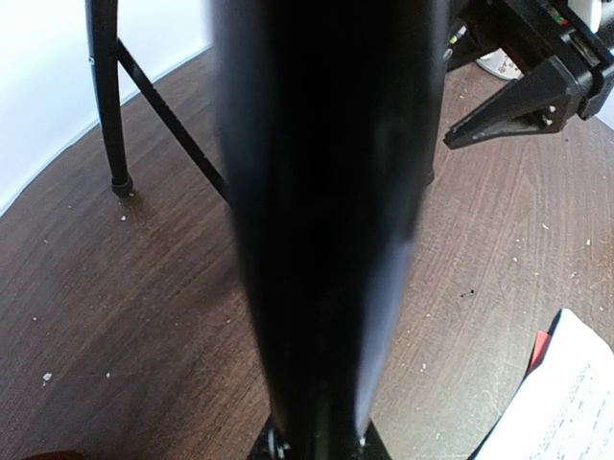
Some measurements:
Tell me if pixel (478, 264) is farther away than pixel (188, 345). Answer yes or no.
Answer: yes
Give me the depth of pixel (76, 156). Tell me briefly.
Answer: About 10.1 inches.
Could you work out the distance between pixel (188, 345) and pixel (478, 264)? Tell me briefly.
Answer: Somewhere around 8.8 inches.
